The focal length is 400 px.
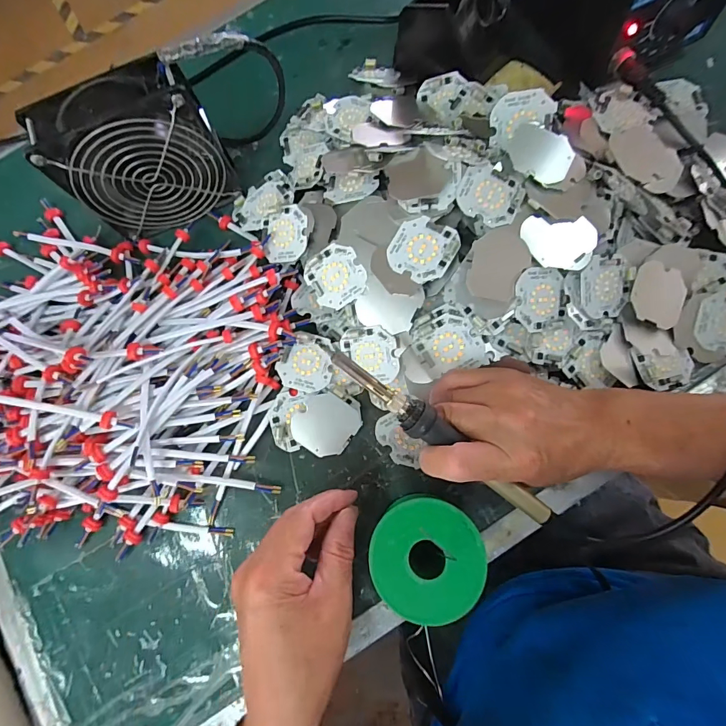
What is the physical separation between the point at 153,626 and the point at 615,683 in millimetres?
312

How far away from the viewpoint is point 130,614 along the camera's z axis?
314mm

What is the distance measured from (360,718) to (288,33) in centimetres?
124.8

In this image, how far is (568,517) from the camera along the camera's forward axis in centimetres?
39.4

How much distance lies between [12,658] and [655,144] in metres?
0.64

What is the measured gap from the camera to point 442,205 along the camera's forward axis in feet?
0.99

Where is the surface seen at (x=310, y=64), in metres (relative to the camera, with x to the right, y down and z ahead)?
(-0.055, -0.309, 0.415)

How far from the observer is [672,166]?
0.31 m

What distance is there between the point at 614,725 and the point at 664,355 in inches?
9.55

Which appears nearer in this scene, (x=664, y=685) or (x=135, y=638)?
(x=664, y=685)

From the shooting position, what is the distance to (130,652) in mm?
307

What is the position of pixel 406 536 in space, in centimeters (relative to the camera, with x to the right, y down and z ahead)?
(2.7, 10.5, 24.3)

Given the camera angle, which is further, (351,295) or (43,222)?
(43,222)

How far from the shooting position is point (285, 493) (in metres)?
0.32

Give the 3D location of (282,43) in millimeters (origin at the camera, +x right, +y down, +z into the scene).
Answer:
(-85, -337, 423)

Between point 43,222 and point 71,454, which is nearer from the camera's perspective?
point 71,454

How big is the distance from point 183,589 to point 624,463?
0.33 metres

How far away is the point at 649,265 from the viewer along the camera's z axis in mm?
309

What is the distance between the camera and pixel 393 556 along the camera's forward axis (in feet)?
0.79

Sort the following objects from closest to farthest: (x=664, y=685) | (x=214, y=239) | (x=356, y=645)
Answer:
(x=664, y=685) → (x=356, y=645) → (x=214, y=239)

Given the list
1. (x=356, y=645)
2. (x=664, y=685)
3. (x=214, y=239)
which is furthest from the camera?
(x=214, y=239)

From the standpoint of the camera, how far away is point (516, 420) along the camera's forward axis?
0.776 ft

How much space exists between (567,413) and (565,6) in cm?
35.7
